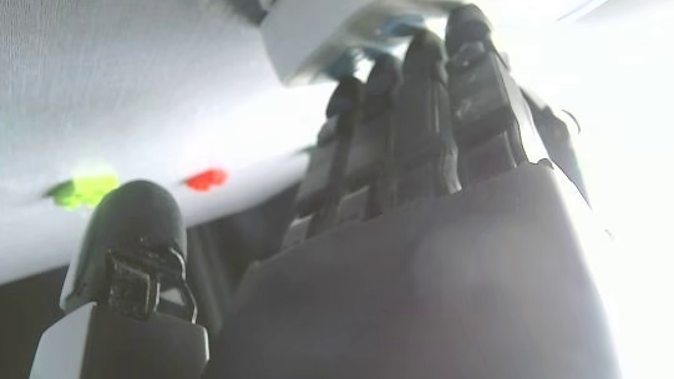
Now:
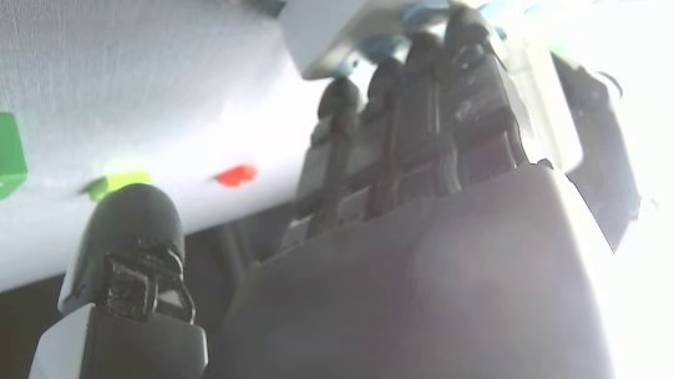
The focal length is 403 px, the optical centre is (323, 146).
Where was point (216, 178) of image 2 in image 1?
[185, 182]
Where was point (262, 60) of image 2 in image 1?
[239, 66]
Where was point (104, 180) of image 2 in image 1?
[70, 183]
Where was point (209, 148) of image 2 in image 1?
[181, 152]
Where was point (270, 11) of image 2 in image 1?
[252, 20]
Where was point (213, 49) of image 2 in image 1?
[192, 55]
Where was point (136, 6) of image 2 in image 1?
[117, 12]
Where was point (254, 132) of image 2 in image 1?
[227, 137]
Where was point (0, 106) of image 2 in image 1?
out of view
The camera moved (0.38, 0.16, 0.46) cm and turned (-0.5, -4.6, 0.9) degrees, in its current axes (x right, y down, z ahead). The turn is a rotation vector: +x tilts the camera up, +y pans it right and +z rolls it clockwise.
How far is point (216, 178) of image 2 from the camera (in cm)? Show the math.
Same point in image 1: (185, 182)
Lens distortion: small
With the camera's turn undone = (185, 182) rotated by (0.5, 4.6, -0.9) degrees = (221, 180)
Parallax in x = 221 − 216 = 5 px, too small to triangulate
Estimated depth ≈ 39.2 cm
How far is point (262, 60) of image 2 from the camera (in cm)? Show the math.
Same point in image 1: (239, 66)
Lens distortion: small
With the camera's turn undone = (239, 66) rotated by (0.5, 4.6, -0.9) degrees = (271, 65)
Parallax in x = 271 − 262 = 9 px, too small to triangulate
Estimated depth ≈ 19.7 cm
